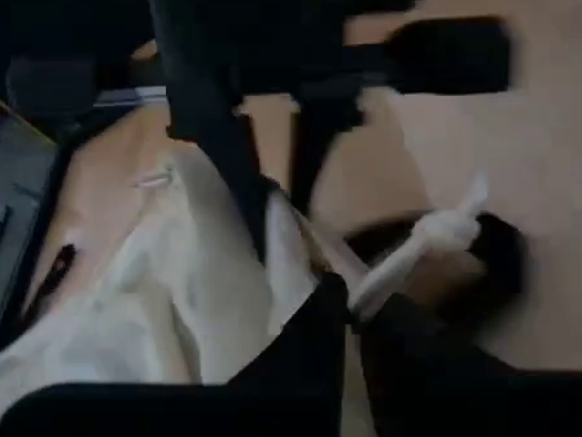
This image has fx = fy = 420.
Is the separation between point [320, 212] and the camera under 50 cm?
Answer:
yes
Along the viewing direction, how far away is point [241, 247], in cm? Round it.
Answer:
about 20 cm
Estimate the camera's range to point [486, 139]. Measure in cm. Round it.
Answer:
about 28 cm
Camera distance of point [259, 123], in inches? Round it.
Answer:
about 17 in
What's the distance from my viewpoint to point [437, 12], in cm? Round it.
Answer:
about 37 cm
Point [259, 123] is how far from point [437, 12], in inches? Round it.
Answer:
about 8 in
